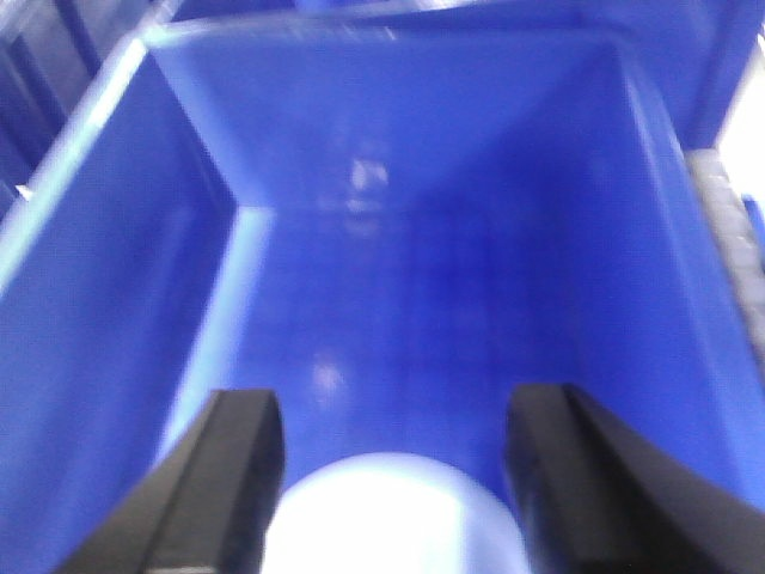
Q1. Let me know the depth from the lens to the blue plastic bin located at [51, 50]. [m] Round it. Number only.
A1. 0.53

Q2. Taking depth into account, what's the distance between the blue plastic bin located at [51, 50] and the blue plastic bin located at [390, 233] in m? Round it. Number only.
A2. 0.34

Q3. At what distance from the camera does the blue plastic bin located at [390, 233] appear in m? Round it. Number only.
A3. 0.52

